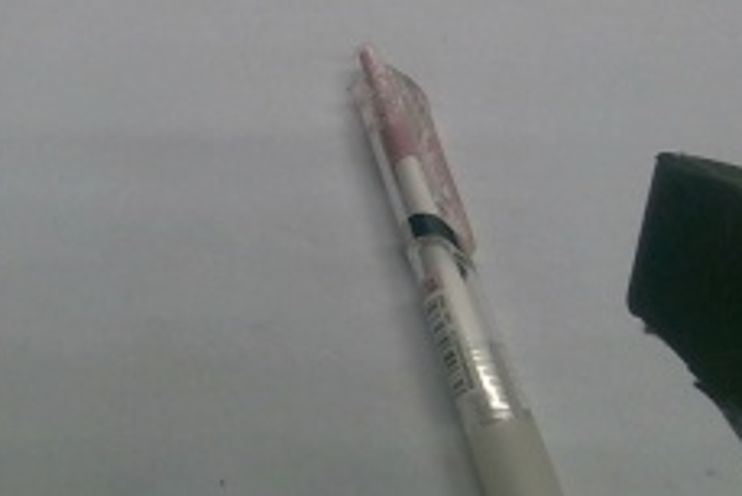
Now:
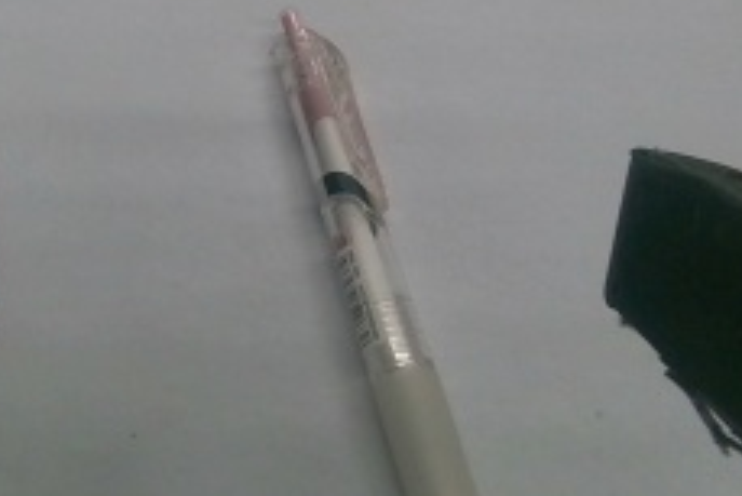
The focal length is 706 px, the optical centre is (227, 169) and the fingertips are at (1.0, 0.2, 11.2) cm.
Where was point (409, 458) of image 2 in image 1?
out of view
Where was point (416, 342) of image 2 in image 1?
[513, 391]
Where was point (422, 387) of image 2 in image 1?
[522, 440]
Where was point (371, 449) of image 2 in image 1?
out of view
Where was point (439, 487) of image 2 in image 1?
out of view
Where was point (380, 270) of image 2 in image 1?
[472, 317]
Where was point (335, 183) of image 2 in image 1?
[421, 224]
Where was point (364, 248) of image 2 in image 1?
[455, 293]
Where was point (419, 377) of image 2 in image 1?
[518, 430]
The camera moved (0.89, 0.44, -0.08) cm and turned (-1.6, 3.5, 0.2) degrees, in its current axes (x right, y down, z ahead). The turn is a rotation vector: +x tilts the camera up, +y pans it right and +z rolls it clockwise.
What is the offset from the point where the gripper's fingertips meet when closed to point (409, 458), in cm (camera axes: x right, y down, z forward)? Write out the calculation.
Same point in image 1: out of view, so can't triangulate
Depth ≈ 12.2 cm
Right of the camera = (x - centre x) · depth / focal length = (409 - 227) · 12.2 / 706 = 3.1 cm
Down from the camera = (y - centre y) · depth / focal length = (458 - 169) · 12.2 / 706 = 5.0 cm
From the fingertips = (right, down, depth) - fingertips = (3.1, 5.0, 12.2) - (1.0, 0.2, 11.2) = (2.1, 4.8, 1.0) cm
Would closing now pinch that exact spot? no
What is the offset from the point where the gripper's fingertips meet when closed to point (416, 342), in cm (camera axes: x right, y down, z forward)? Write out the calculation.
Same point in image 1: (513, 391)
Lens distortion: small
Without the rotation = (513, 391) rotated by (1.6, -3.5, -0.2) degrees = (463, 364)
Parallax in x = 463 - 416 = 47 px
Pixels from centre = 463 - 227 = 236 px
Depth = (focal length · move right - pixels from centre · move ahead) / parallax = (706 · 0.89 - 236 · (-0.08)) / 47 = (628.34 - (-18.88)) / 47 = 647.22 / 47 = 13.8 cm
Right of the camera = (x - centre x) · depth / focal length = (416 - 227) · 13.8 / 706 = 3.7 cm
Down from the camera = (y - centre y) · depth / focal length = (342 - 169) · 13.8 / 706 = 3.4 cm
From the fingertips = (right, down, depth) - fingertips = (3.7, 3.4, 13.8) - (1.0, 0.2, 11.2) = (2.7, 3.2, 2.6) cm
Would closing now pinch that exact spot? no
